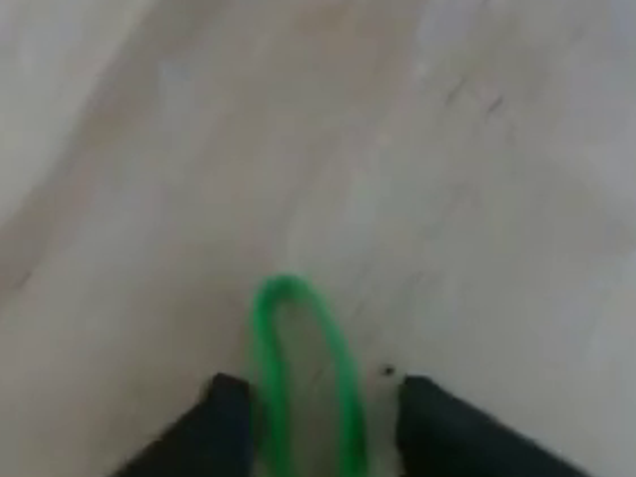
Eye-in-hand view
Relative to the camera, the spot at (229, 243) sits at a depth of 4 inches.
The z-distance from the camera to the spot at (483, 50) is 4 inches.
The vector from the spot at (555, 116) to the spot at (229, 243) has a length of 2 inches.
The straight-line distance between the spot at (596, 326) and the spot at (447, 177) is 1 inch.
Measured from the camera, the spot at (596, 326) is 4 inches away.
The z-distance from the camera to the spot at (555, 116) is 4 inches.
The spot at (424, 267) lies at roughly 4 inches from the camera.
